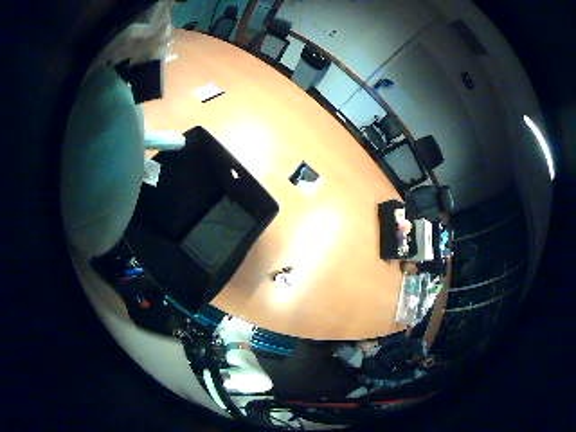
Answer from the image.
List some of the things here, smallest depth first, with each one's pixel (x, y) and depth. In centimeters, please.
trash bin: [312, 65]; 189.6 cm
black office chair: [371, 132]; 206.6 cm
black office chair: [391, 130]; 207.5 cm

